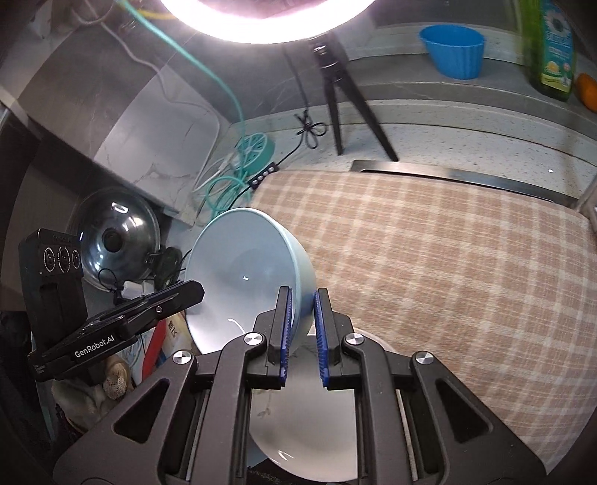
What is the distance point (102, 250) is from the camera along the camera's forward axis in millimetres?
463

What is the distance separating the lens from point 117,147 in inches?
14.36

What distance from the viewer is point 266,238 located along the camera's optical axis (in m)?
0.153

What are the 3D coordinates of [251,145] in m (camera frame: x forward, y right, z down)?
(0.516, -0.116, -0.216)

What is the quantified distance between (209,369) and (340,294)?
0.718 ft

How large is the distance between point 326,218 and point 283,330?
0.250m

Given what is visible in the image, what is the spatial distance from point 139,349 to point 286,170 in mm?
652

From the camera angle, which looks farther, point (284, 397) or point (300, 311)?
point (284, 397)

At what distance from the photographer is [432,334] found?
0.196 meters

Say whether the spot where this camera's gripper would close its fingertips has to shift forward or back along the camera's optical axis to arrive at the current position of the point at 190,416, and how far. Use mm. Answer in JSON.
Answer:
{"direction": "back", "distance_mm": 80}

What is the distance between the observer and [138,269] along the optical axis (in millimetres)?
559

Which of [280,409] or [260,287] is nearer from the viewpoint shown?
[260,287]

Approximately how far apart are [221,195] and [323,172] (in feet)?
0.931

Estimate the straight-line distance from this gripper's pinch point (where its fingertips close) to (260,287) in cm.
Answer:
4.6

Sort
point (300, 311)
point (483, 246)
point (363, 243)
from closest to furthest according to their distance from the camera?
1. point (300, 311)
2. point (483, 246)
3. point (363, 243)

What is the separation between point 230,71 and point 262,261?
0.455 m

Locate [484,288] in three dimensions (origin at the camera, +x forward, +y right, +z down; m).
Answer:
(0.182, 0.197, 0.057)

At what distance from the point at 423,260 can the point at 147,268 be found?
27.07 inches

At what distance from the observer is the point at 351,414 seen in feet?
0.621

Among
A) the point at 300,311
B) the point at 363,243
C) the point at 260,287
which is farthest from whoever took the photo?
the point at 363,243

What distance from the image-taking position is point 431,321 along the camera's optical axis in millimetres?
202

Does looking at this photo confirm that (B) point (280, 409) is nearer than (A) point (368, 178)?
Yes

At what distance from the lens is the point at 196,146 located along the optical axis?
532mm

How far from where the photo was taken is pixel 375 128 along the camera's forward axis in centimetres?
29.4

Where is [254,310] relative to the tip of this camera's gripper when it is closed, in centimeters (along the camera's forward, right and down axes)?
(3.7, -3.5, 2.1)

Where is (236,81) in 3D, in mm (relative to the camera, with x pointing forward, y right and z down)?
(419, -142, -347)

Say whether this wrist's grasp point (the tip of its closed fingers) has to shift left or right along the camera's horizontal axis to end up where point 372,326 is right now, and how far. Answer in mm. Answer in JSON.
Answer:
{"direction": "right", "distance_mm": 81}
